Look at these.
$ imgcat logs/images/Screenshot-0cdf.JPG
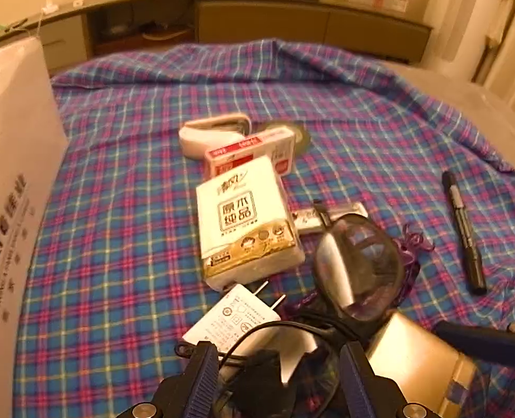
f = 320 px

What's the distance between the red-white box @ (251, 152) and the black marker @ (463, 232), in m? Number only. 0.175
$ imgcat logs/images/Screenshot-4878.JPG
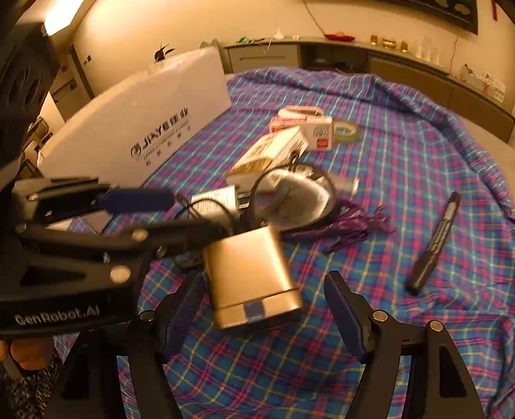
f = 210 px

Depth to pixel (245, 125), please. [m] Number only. 0.292
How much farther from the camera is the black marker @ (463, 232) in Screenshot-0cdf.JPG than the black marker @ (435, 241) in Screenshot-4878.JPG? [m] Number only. 0.093
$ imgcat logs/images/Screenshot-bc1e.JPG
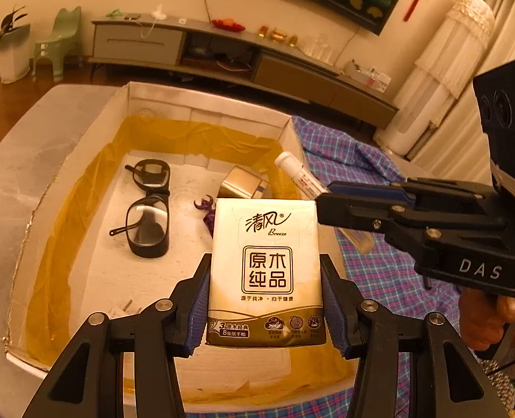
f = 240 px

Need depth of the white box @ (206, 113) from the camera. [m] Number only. 0.279
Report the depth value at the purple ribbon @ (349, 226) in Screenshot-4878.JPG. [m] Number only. 0.152
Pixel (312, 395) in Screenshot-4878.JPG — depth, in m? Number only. 0.088
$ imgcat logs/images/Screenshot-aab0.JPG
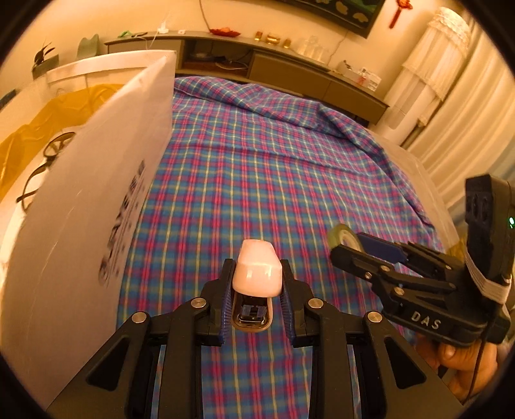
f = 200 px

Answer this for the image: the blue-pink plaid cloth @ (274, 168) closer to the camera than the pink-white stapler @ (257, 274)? no
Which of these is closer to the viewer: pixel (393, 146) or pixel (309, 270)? pixel (309, 270)
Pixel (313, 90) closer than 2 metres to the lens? yes
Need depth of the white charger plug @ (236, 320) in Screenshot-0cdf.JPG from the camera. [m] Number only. 0.148
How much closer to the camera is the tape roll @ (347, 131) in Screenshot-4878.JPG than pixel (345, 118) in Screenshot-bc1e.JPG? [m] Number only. 1.581
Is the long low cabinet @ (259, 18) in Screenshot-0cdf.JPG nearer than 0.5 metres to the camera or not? no
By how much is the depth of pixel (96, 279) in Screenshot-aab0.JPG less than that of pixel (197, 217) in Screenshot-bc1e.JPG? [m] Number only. 0.209
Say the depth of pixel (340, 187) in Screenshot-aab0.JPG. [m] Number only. 0.271
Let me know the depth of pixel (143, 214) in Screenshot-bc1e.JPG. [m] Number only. 0.260
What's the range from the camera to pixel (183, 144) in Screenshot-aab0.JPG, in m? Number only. 0.231
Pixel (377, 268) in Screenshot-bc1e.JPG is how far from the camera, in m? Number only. 0.343
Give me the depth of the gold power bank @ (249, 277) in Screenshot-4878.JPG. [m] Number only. 0.100
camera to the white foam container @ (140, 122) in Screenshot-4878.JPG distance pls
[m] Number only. 0.211
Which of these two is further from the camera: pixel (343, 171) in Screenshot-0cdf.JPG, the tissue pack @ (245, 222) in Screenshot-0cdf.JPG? pixel (343, 171) in Screenshot-0cdf.JPG
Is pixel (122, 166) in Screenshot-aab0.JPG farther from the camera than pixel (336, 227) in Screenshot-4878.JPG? no
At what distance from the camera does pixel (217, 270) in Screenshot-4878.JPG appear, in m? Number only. 0.106
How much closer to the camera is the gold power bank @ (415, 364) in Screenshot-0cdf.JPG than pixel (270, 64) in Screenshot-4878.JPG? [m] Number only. 1.200
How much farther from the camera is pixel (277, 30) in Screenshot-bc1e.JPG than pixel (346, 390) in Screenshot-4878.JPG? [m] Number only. 1.254
